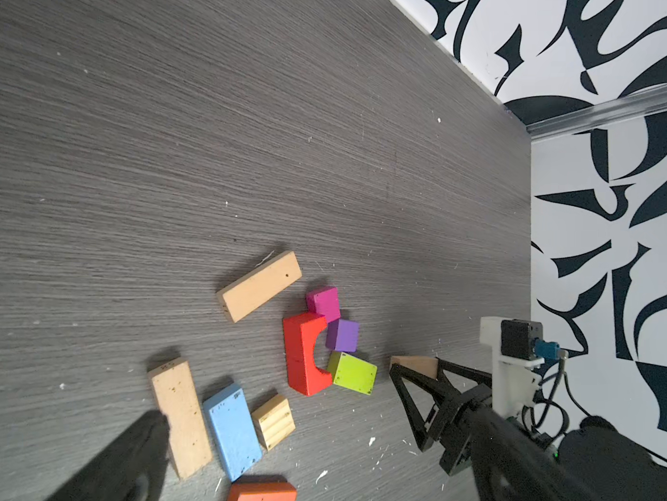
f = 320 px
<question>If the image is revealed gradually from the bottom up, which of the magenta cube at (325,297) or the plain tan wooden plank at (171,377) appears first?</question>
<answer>the plain tan wooden plank</answer>
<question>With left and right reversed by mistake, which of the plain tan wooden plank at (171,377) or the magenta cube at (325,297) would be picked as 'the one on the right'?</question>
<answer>the plain tan wooden plank</answer>
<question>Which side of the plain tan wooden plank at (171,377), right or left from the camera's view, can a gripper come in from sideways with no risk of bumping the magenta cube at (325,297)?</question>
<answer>left</answer>
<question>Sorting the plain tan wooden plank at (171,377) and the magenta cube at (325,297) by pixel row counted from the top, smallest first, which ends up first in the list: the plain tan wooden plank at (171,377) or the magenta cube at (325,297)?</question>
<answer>the magenta cube</answer>
